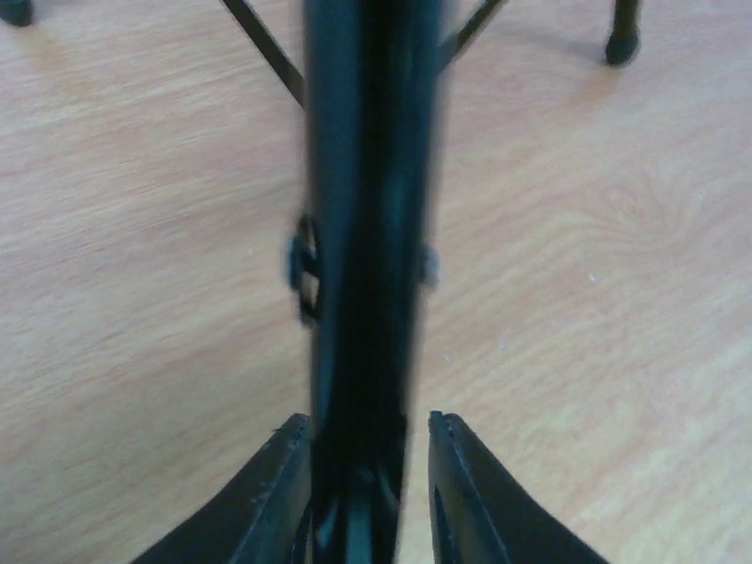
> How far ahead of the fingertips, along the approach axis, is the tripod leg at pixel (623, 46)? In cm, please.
23.7
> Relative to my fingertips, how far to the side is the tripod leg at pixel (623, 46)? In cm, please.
right 14.6
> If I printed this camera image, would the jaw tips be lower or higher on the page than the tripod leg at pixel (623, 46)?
lower
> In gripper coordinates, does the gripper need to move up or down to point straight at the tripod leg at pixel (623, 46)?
up
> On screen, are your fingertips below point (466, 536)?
no
